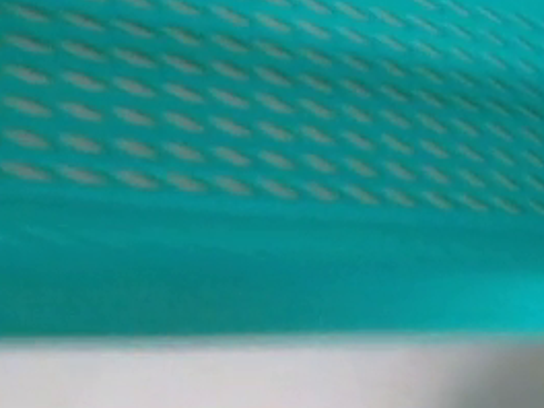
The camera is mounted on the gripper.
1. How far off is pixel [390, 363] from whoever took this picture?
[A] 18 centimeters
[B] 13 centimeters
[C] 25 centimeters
[C]
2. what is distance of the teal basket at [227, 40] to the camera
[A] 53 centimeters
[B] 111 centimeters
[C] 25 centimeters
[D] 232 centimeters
[C]
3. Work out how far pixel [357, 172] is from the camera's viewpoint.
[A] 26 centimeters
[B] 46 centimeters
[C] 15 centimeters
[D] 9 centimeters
[A]
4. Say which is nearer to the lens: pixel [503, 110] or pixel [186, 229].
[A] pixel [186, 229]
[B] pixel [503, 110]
[A]
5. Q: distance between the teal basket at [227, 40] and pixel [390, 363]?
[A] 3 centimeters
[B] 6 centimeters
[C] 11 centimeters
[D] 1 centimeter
[C]
